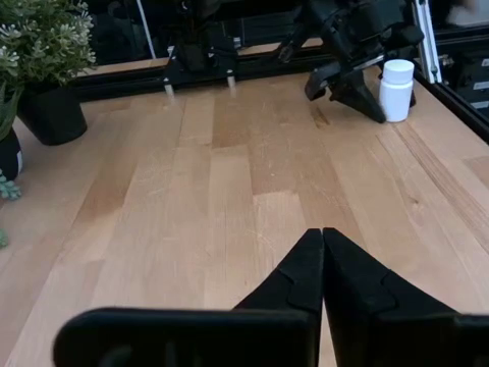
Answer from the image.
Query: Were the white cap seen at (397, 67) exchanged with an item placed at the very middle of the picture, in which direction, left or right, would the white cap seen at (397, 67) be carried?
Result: left
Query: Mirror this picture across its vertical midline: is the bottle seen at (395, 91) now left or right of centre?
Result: left
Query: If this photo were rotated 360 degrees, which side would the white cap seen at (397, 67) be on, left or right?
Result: right
